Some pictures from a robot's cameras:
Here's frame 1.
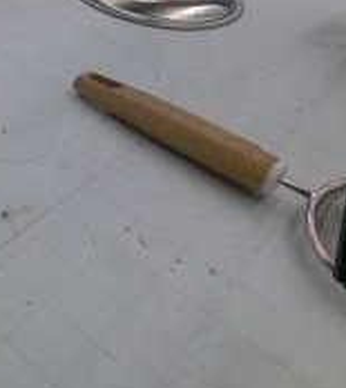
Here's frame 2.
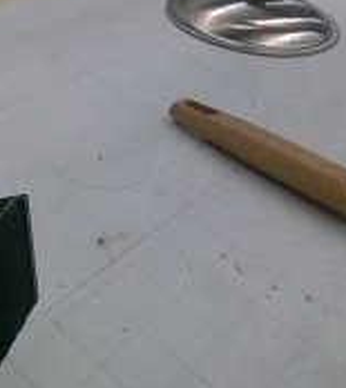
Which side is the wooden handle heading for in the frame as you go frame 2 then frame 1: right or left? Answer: Left.
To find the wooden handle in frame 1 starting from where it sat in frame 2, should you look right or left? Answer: Left.
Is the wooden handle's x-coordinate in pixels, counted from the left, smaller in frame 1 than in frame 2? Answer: Yes.
